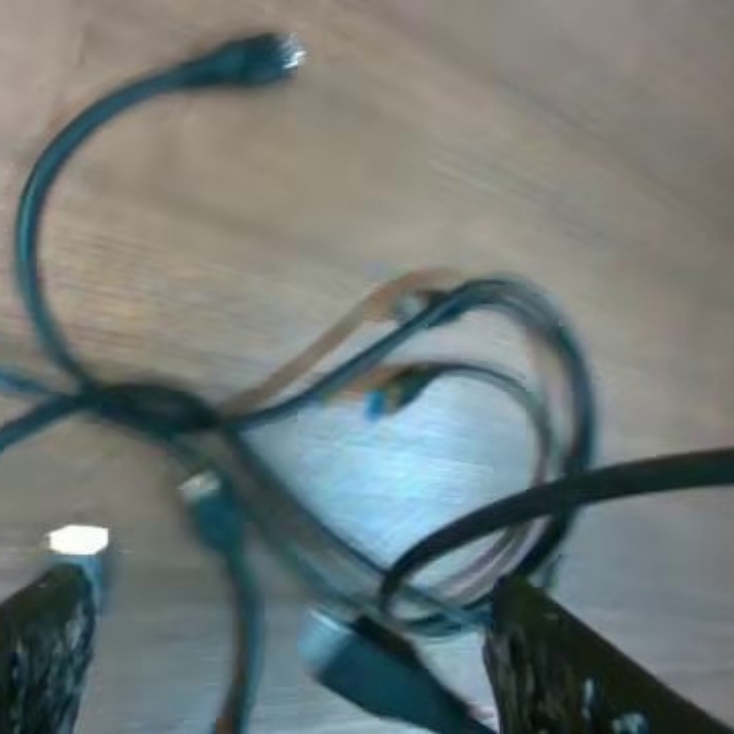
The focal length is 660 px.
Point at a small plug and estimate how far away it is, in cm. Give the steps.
Location: (253, 60)
Endpoints: (237, 39), (249, 86)
Span in the image = sqrt((249 - 237)^2 + (86 - 39)^2) = 49 px
Physical span ≈ 1.7 cm
Depth = focal length * physical span / span in the image = 660 * 1.7 / 49 = 22.9 cm
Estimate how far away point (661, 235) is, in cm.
37.2
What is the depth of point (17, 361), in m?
0.195
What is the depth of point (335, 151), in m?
0.253
